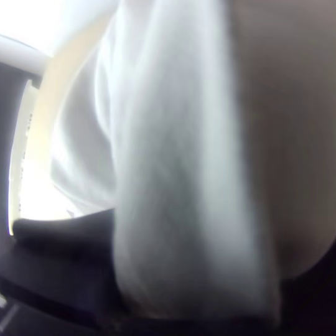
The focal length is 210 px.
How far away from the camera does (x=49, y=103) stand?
42.5cm

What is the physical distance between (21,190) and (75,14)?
1.842 feet

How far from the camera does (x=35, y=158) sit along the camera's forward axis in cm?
44.9

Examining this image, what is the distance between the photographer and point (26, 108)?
563mm

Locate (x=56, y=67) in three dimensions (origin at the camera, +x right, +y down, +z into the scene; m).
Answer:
(-0.294, -0.243, 0.446)

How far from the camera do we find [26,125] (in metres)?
0.579

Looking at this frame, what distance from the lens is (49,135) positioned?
381mm

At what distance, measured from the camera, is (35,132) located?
1.603ft

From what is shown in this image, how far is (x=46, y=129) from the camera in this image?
1.331 feet

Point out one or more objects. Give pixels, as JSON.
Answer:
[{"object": "t-shirt", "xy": [181, 155]}]

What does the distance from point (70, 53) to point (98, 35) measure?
13.6 cm

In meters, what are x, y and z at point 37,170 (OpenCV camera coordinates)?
(-0.302, 0.015, 0.428)

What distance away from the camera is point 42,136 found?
42.6cm
